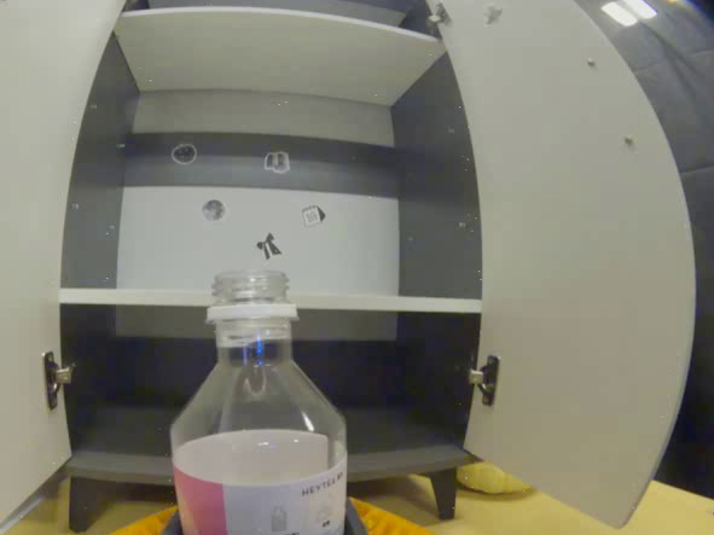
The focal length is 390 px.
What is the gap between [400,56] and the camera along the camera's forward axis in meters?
0.571

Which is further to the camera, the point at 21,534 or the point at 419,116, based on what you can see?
the point at 419,116

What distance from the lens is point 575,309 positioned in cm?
32.0

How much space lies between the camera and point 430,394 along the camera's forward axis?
0.529 meters

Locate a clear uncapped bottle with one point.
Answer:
(261, 531)

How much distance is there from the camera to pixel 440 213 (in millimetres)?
593

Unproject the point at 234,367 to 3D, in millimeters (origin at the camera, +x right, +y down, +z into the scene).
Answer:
(-37, 35, 110)

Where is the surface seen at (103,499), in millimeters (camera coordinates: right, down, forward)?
(-331, 365, 353)

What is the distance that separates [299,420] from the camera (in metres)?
0.102

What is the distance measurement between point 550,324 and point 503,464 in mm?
176

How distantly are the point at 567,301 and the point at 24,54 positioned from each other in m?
0.549

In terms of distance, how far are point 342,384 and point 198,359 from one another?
0.242m

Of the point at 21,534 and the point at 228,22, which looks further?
the point at 228,22

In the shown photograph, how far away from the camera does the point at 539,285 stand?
37.0 centimetres

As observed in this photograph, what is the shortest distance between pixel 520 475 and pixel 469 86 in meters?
0.544

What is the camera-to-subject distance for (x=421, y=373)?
1.846ft

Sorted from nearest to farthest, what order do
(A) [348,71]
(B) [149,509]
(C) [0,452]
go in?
(C) [0,452]
(B) [149,509]
(A) [348,71]

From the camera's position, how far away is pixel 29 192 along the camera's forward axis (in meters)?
0.247

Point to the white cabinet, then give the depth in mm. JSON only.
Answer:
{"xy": [270, 54], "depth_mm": 554}
